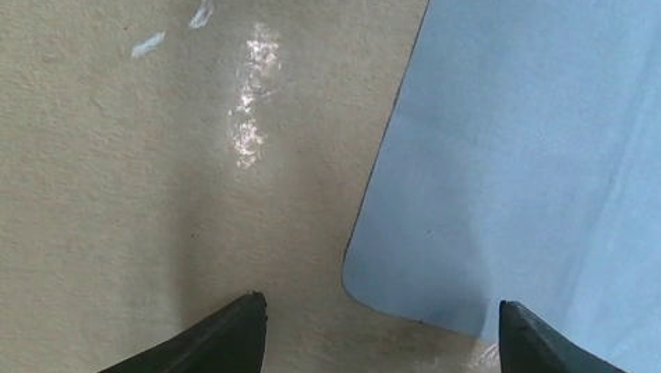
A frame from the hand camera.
From the tips of the fingers, how far forward along the approach axis is the light blue cloth @ 626,81, in m?

~0.055 m

Give me the side offset to the light blue cloth @ 626,81, measured from the fingertips. Measure in m.

0.072 m to the right

